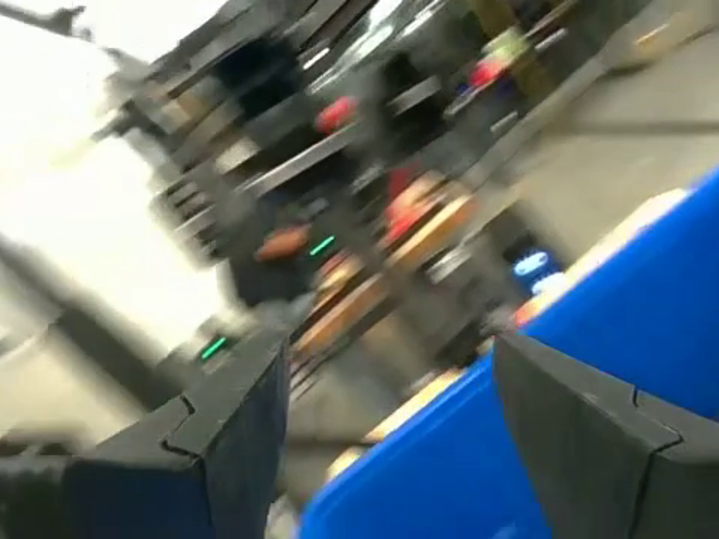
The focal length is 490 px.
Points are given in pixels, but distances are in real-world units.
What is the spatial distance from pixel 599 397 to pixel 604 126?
4.058 meters

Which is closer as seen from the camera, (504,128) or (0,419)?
(0,419)

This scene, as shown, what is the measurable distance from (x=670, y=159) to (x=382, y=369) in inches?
76.05

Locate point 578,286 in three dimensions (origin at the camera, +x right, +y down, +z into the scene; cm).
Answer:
(18.2, 1.4, 40.5)

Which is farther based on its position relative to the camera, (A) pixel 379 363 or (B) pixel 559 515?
(A) pixel 379 363

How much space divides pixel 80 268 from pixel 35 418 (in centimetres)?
108.9

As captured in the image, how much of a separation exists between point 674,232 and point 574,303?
0.093 meters

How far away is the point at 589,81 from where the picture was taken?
14.689 ft

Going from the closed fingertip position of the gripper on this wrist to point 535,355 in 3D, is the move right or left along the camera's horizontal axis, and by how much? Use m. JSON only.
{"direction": "right", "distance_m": 0.023}

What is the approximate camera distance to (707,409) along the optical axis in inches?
16.44

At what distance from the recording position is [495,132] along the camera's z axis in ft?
14.772

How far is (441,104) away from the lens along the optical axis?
0.310 meters

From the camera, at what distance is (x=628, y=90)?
12.255 ft

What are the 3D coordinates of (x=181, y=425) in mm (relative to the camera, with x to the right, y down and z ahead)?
(-23, 20, 63)

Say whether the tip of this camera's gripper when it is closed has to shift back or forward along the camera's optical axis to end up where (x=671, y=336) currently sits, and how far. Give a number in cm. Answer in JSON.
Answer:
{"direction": "forward", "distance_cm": 29.3}

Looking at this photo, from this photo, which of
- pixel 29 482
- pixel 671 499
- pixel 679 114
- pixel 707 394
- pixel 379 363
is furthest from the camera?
pixel 679 114

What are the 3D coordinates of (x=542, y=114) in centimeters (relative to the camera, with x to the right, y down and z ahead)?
(170.7, -144.2, 450.8)

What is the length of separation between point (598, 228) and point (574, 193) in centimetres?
60.7

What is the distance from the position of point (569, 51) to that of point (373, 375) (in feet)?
12.946

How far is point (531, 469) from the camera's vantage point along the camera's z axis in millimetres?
91

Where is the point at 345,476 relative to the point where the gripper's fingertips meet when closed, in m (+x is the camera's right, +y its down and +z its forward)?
(-0.023, 0.176, 0.345)

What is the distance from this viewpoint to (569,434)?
0.078m

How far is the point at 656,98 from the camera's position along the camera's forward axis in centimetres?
323.6

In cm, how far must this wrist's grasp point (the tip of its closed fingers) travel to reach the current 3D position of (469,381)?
33.6

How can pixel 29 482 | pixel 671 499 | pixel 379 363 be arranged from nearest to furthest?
1. pixel 29 482
2. pixel 671 499
3. pixel 379 363

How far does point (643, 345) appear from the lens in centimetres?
40.5

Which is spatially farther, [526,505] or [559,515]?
[526,505]
